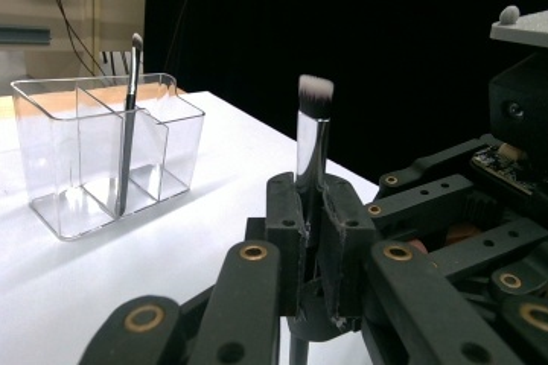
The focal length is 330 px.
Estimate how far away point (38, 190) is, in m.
0.244
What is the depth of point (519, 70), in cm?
12.8
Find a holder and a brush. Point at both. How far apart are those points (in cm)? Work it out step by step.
Holder: at (72, 160), depth ≈ 21.2 cm
Brush: at (136, 40), depth ≈ 27.5 cm
Gap in the image plane ≈ 10.6 cm
Depth gap = 27.5 - 21.2 = 6.3 cm
Distance = √(gap in the image plane² + depth gap²) = √(10.6² + 6.3²) = 12.3 cm
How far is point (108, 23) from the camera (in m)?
1.398
